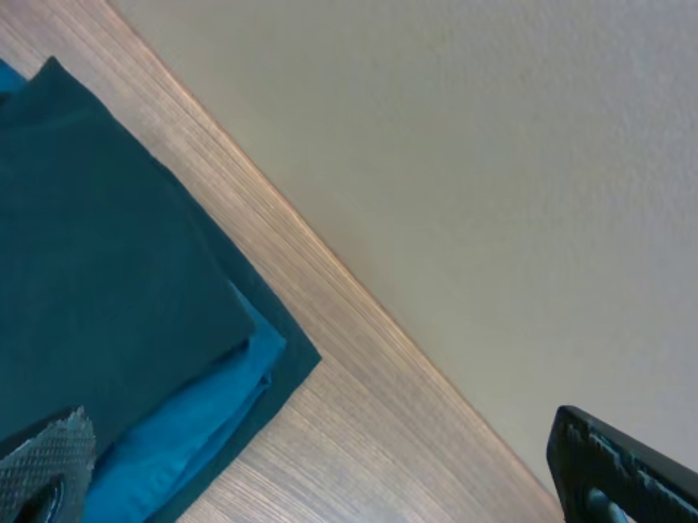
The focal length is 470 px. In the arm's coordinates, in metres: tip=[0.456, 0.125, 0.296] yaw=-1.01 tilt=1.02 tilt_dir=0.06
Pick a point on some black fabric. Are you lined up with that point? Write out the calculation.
Black fabric: pixel (51, 304)
Going straight down, the gripper lands at: (41, 442)
Error right in the image ≈ -0.032 m, after correcting for the viewing angle (in raw pixels, the point is right of the landing spot)
Error up in the image ≈ 0.058 m
Image right, in the arm's axes = (cos(yaw), sin(yaw)) = (cos(-1.01), sin(-1.01)) = (0.532, -0.847)
Image up, in the arm's axes = (-sin(yaw), cos(yaw)) = (0.847, 0.532)
Move = error right × image right + error up × image up = -0.032 × (0.532, -0.847) + 0.058 × (0.847, 0.532) = (0.032, 0.058) m
Goal = tip + move = (0.456, 0.125) + (0.032, 0.058) = (0.488, 0.183) m
Length of the move = √(0.032² + 0.058²) = 0.066 m
Lined up (within 0.02 m)? 0.066 ≥ 0.02, so no
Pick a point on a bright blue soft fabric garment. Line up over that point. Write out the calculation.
Bright blue soft fabric garment: pixel (157, 456)
Going straight down, the gripper lands at: (41, 442)
Error right in the image ≈ 0.043 m
Error up in the image ≈ -0.007 m
Image right, in the arm's axes = (cos(yaw), sin(yaw)) = (cos(-1.01), sin(-1.01)) = (0.532, -0.847)
Image up, in the arm's axes = (-sin(yaw), cos(yaw)) = (0.847, 0.532)
Move = error right × image right + error up × image up = 0.043 × (0.532, -0.847) + (-0.007) × (0.847, 0.532) = (0.017, -0.040) m
Goal = tip + move = (0.456, 0.125) + (0.017, -0.040) = (0.473, 0.085) m
Length of the move = √(0.017² + (-0.040)²) = 0.043 m
Lined up before moving (within 0.02 m)? 0.043 ≥ 0.02, so no
